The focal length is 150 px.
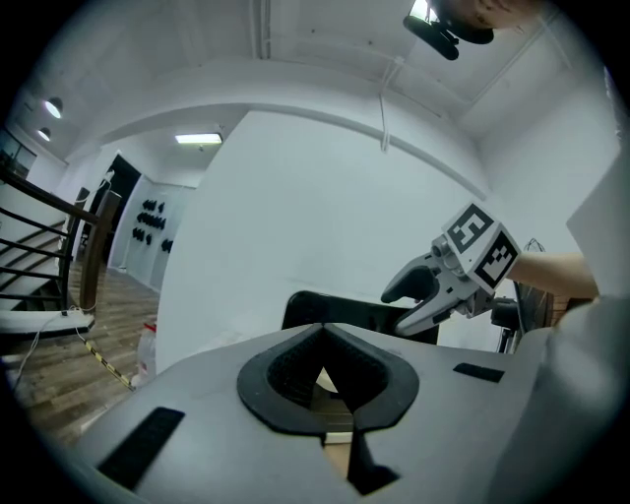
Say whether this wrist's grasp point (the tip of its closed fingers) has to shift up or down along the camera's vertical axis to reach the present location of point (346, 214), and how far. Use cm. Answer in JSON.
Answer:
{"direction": "up", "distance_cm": 23.6}

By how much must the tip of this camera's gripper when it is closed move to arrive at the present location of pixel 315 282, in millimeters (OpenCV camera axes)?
(-23, 94, 555)

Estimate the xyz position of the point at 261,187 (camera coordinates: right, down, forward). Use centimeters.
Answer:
(-29.9, -32.5, 71.4)

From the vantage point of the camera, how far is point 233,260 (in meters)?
0.632

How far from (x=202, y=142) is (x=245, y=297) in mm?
3304

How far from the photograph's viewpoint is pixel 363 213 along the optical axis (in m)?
0.758

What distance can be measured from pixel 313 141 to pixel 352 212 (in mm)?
534

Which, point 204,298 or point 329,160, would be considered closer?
point 204,298

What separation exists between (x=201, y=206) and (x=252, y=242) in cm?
37.5

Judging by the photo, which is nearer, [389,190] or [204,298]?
[204,298]

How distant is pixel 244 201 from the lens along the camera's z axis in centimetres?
69.0

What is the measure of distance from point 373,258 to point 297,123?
100.8 cm

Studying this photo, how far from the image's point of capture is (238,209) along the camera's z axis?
680 mm

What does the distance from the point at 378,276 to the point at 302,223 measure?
1.493 ft

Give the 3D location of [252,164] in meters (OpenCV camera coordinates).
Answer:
(-0.374, -0.481, 0.733)

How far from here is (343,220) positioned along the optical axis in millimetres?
735

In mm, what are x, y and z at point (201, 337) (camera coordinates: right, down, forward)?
(-560, 418, 538)

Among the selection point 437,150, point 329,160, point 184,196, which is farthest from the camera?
point 184,196

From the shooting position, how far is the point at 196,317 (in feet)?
1.813

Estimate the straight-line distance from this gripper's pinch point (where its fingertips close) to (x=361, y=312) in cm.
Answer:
9.7

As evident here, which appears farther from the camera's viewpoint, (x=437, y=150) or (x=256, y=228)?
(x=437, y=150)

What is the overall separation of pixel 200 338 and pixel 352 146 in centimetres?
138.8

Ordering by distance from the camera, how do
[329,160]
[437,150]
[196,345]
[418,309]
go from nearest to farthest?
1. [418,309]
2. [196,345]
3. [329,160]
4. [437,150]

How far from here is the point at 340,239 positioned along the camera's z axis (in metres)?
0.716

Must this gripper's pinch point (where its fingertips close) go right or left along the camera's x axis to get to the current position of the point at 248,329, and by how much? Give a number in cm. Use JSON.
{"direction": "left", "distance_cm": 32.2}

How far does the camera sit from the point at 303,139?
2.648 feet

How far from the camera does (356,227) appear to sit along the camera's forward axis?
73.7 cm
